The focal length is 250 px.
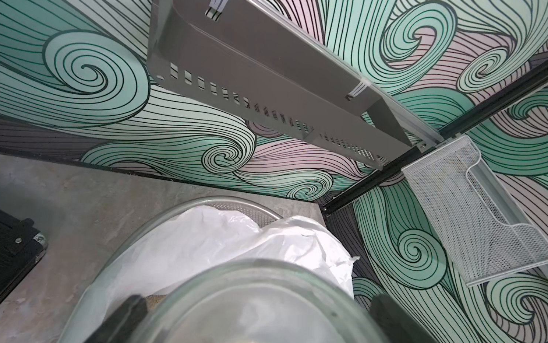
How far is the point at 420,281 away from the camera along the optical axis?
0.690 m

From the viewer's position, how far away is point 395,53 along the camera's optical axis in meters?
0.455

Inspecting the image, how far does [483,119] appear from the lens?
25.37 inches

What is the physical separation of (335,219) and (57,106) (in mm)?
817

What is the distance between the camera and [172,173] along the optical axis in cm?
57.0

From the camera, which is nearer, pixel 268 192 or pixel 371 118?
pixel 371 118

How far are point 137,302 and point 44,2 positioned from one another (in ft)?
1.196

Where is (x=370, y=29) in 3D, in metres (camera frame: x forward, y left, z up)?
(0.402, -0.152, 0.213)

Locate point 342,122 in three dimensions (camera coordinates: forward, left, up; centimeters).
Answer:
(31.4, -8.5, 5.7)

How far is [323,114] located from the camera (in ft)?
0.956

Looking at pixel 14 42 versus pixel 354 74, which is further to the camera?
pixel 354 74

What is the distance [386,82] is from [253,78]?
1.258 ft

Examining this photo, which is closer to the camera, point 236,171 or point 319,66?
point 319,66

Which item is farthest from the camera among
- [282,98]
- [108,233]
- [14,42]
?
[108,233]

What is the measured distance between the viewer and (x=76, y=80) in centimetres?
34.5

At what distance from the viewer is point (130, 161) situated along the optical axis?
50.1 cm

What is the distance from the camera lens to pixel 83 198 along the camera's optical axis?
418 millimetres

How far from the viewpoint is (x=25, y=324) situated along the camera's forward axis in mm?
304

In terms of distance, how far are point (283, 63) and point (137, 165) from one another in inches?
14.69

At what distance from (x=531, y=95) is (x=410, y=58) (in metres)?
0.349

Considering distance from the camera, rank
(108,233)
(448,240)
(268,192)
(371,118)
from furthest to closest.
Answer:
(268,192) → (448,240) → (371,118) → (108,233)

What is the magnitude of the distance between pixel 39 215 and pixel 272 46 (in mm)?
434

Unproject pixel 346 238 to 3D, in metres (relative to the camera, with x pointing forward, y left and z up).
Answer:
(0.860, -0.241, -0.210)
